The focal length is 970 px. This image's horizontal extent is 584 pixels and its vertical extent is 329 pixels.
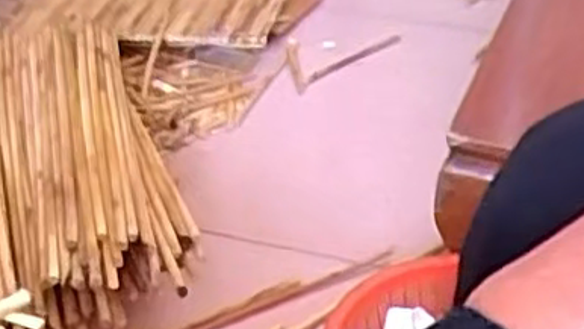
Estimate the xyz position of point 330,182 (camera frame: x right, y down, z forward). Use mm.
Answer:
(51, 24, 1285)

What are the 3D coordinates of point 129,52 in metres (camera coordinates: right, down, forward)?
(-0.223, -0.153, 1.336)

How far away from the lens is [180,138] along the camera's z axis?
1.205 metres

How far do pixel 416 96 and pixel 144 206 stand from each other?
0.605 meters

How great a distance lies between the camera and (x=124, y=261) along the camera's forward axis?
90.0 cm

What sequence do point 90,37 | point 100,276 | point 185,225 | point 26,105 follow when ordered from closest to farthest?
point 100,276 < point 185,225 < point 26,105 < point 90,37

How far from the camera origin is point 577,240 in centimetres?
28.6

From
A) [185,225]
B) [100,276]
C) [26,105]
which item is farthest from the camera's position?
[26,105]

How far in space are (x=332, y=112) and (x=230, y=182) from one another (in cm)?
21.5

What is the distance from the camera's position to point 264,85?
129.9 cm

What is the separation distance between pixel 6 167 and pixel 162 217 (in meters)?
0.183

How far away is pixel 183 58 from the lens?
136.2 centimetres

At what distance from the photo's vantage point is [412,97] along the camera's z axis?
4.676 ft

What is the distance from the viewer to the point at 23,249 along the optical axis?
905mm

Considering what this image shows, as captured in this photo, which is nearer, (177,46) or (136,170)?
(136,170)

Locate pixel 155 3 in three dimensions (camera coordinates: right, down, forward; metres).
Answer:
(-0.227, -0.265, 1.617)

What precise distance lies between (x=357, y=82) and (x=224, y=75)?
200mm

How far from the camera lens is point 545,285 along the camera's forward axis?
27.6 centimetres

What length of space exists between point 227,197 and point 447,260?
1.249 ft

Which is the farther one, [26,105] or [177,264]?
[26,105]

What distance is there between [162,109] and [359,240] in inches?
12.02

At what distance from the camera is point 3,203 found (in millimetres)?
955
